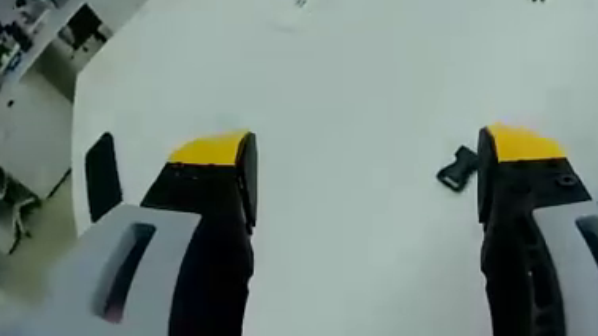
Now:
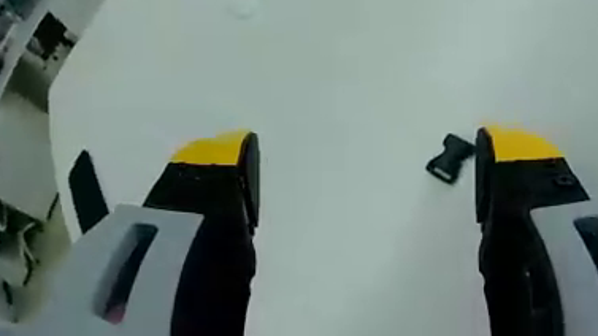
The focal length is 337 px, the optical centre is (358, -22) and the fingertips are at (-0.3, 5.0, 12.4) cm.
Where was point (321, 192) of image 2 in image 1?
[334, 194]
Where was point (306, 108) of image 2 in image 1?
[330, 117]
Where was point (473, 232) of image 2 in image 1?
[476, 235]
